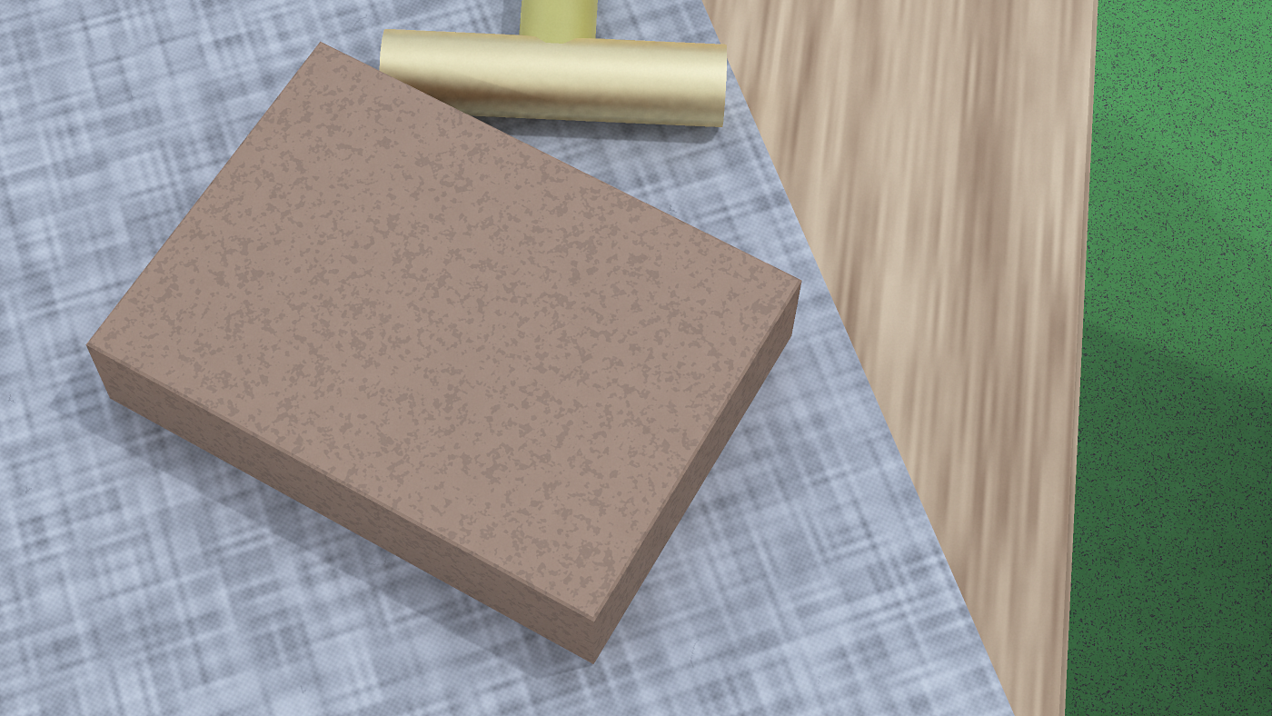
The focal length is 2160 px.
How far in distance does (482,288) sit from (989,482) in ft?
0.536

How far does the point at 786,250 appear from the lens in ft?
2.247

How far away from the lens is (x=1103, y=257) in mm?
1626

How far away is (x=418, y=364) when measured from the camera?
62.2cm

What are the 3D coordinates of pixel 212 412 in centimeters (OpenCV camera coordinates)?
(-12.1, 1.5, 61.4)

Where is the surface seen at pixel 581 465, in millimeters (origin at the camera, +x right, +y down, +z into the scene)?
(-16, 30, 609)

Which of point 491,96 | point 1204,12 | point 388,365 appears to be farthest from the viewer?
point 1204,12

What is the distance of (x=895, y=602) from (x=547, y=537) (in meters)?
0.108

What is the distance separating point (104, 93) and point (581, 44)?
158mm

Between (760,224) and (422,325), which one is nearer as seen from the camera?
(422,325)

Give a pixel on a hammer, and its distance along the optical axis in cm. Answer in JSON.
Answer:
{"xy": [562, 71], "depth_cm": 68.4}

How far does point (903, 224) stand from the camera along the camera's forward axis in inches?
27.21

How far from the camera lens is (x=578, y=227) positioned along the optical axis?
0.644 m

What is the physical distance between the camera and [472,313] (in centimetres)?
63.0

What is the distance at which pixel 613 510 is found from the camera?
60.3cm

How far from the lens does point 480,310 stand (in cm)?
63.1

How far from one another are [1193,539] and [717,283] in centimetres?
97.3

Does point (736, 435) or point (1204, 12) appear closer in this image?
point (736, 435)
